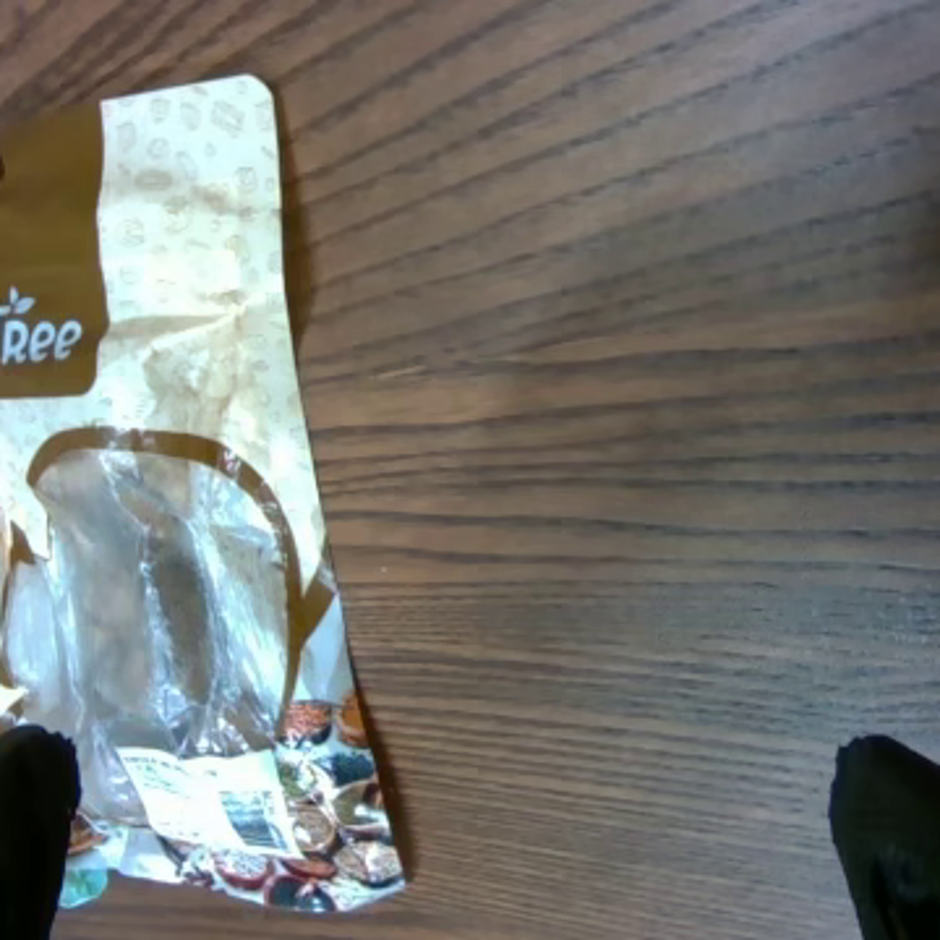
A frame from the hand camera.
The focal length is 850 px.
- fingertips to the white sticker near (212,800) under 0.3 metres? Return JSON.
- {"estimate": true}
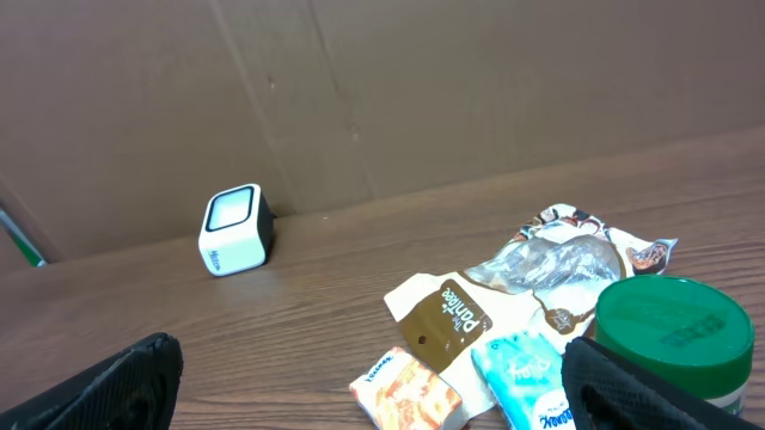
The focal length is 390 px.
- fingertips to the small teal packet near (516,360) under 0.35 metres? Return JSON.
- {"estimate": true}
